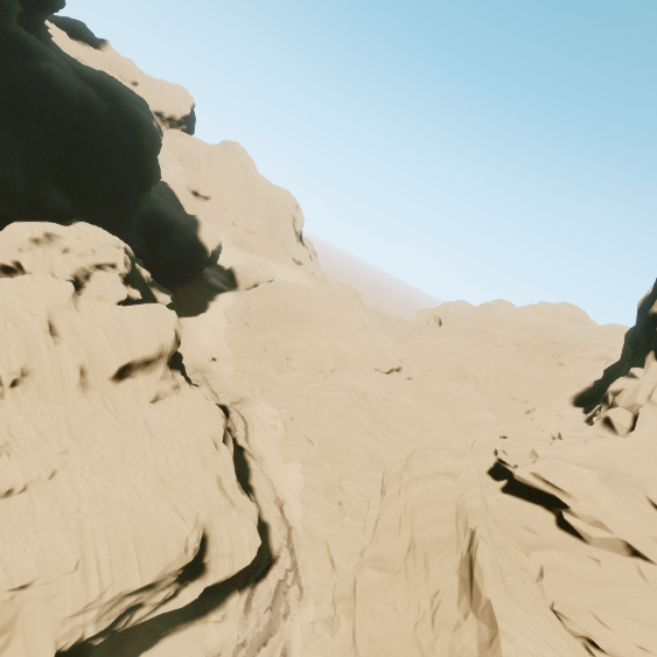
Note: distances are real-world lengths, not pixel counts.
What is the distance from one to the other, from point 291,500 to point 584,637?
25.7m

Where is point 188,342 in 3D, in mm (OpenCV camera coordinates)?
(-20466, 2140, 54825)

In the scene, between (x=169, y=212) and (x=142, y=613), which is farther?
(x=169, y=212)

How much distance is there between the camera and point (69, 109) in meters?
48.1

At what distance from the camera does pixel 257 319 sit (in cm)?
5704

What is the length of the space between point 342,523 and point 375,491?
3.81 meters

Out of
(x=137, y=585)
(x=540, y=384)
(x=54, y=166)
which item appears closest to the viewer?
(x=137, y=585)

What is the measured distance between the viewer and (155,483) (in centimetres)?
2072

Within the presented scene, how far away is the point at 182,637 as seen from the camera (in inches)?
839

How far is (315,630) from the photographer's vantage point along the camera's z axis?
53.6 ft

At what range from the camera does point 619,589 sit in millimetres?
11249

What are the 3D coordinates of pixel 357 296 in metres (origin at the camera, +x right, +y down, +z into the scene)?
(4.66, -4.91, 59.48)

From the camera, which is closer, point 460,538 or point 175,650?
point 460,538

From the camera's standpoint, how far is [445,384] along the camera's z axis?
128ft

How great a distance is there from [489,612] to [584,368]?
3879cm

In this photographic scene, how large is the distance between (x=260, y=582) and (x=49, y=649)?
13.6 m

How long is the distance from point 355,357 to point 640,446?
33.2 meters

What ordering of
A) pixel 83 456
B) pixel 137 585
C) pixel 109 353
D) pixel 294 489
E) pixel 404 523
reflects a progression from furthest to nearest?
1. pixel 294 489
2. pixel 109 353
3. pixel 83 456
4. pixel 137 585
5. pixel 404 523

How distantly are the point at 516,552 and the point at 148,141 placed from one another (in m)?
65.5

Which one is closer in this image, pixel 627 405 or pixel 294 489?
pixel 627 405

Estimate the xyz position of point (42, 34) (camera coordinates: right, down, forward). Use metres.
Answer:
(-37.45, -38.44, 50.22)

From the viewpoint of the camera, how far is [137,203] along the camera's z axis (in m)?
59.1

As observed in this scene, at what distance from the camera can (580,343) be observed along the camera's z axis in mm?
44072
